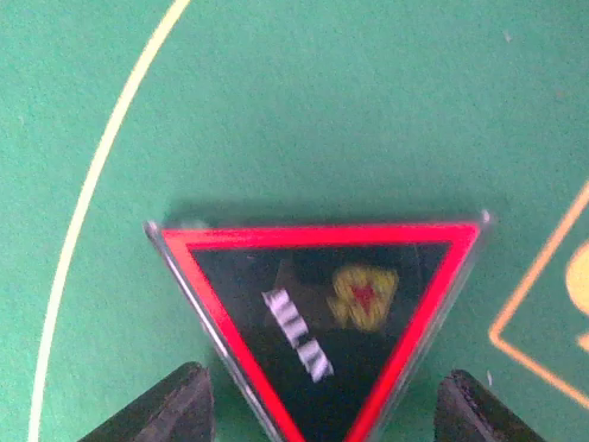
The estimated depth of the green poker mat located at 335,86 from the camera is 10.0 centimetres.
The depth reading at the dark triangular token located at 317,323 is 9.0 centimetres.
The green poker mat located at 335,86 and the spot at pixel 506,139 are 3.8 centimetres apart.
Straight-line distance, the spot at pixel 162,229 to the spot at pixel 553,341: 8.7 centimetres.
